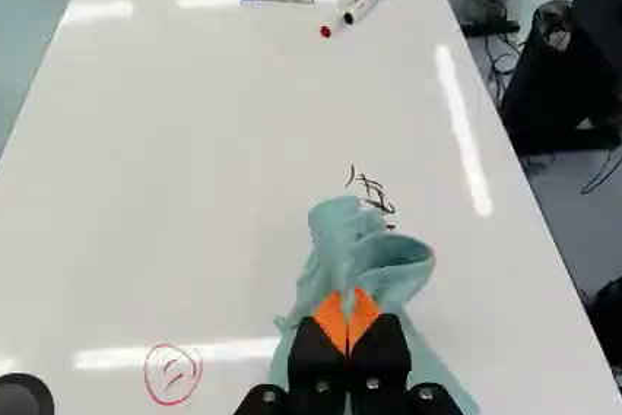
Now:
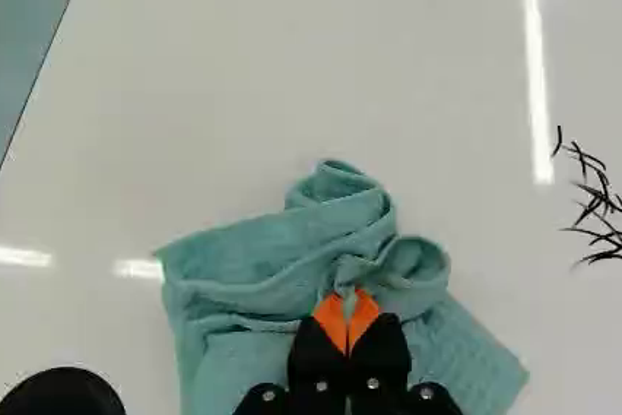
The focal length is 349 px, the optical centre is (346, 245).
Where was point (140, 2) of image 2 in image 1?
[65, 122]
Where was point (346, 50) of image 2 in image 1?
[210, 136]
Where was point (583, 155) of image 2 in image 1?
[368, 181]
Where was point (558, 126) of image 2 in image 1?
[351, 165]
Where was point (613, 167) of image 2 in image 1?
[388, 185]
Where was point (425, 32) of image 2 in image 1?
[264, 118]
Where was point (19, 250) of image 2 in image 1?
out of view
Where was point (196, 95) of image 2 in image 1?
[104, 179]
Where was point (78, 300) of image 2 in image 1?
[17, 327]
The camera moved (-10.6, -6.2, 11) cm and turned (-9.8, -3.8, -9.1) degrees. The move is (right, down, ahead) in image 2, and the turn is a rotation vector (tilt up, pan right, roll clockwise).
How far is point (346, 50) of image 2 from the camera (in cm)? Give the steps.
Same point in image 1: (210, 136)
Lens distortion: small
Without the rotation = (210, 136) rotated by (9.8, 3.8, 9.1) degrees = (251, 50)
Shift in x = 251 − 346 = -95 px
Pixels from centre = 251 − 346 = -95 px
Depth = (focal length × move right − pixels from centre × move ahead) / shift = (349 × (-10.6) − (-95) × 11) / (-95) = (-3699.4 − (-1045)) / (-95) = -2654.4 / (-95) = 27.9 cm
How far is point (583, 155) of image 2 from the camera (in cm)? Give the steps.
Same point in image 1: (368, 181)
Lens distortion: small
Without the rotation = (368, 181) rotated by (9.8, 3.8, 9.1) degrees = (408, 123)
Shift in x = 408 − 583 = -175 px
Pixels from centre = 408 − 346 = 62 px
Depth = (focal length × move right − pixels from centre × move ahead) / shift = (349 × (-10.6) − 62 × 11) / (-175) = (-3699.4 − 682) / (-175) = -4381.4 / (-175) = 25.0 cm
